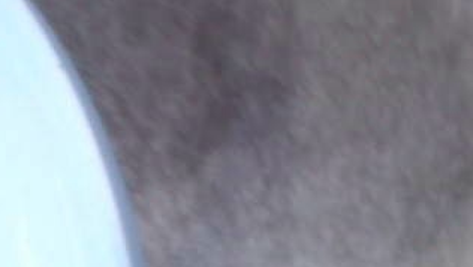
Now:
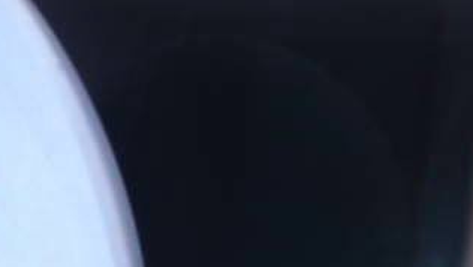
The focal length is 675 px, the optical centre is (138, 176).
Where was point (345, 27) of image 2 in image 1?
out of view
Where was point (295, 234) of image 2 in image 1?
out of view
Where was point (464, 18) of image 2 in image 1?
out of view
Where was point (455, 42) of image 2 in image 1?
out of view
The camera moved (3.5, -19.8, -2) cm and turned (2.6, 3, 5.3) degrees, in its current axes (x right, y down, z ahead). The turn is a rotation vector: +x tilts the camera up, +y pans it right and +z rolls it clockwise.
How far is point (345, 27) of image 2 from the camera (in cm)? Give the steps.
Same point in image 1: out of view, so can't triangulate
Estimated depth: about 18.4 cm
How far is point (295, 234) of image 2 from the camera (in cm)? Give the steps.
Same point in image 1: out of view, so can't triangulate
Estimated depth: about 19.1 cm
